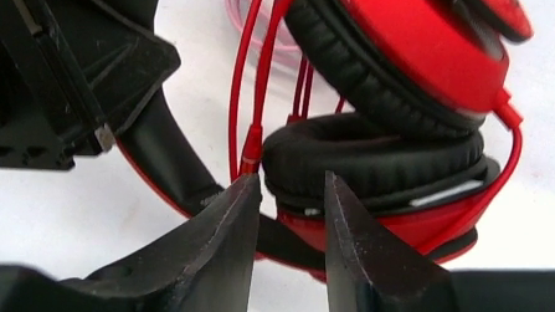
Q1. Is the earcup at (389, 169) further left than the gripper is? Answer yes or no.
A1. No

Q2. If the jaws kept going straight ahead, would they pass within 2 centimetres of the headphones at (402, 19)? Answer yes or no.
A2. No

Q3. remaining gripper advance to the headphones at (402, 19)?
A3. ~3.4 centimetres

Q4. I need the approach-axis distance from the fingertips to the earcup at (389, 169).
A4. ~0.6 centimetres

